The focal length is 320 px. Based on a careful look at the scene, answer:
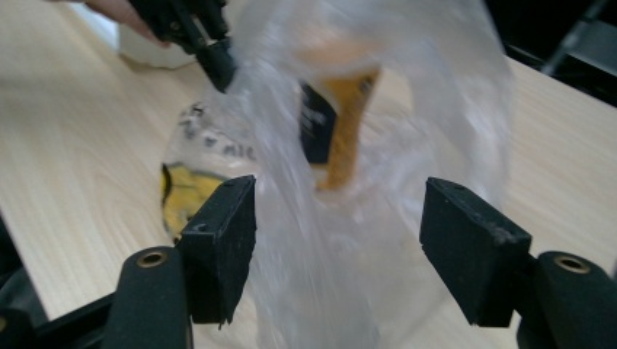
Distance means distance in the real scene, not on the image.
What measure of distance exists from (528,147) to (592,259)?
13.2 cm

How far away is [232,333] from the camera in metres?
0.21

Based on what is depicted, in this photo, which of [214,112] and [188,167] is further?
[214,112]

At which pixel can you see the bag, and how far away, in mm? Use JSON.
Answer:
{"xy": [406, 109], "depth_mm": 370}

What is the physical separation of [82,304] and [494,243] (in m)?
0.25

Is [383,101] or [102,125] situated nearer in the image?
[102,125]

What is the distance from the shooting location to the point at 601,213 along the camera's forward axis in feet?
0.98

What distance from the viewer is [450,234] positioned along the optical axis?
0.09 metres

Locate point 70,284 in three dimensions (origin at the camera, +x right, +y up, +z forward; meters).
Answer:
(-0.167, -0.077, 0.221)

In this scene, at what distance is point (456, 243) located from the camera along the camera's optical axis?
82 millimetres

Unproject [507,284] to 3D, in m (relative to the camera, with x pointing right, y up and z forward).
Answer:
(0.044, -0.024, 0.069)

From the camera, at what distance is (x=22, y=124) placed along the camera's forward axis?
0.31 m

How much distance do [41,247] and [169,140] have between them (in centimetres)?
13.3

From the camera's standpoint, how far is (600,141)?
365mm

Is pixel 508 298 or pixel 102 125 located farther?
pixel 102 125

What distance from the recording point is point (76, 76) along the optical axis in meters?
0.36

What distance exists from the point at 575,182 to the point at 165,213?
0.40 meters

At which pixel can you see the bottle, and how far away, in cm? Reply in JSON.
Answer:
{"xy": [342, 124], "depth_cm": 22.9}

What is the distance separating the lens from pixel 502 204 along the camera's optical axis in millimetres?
296
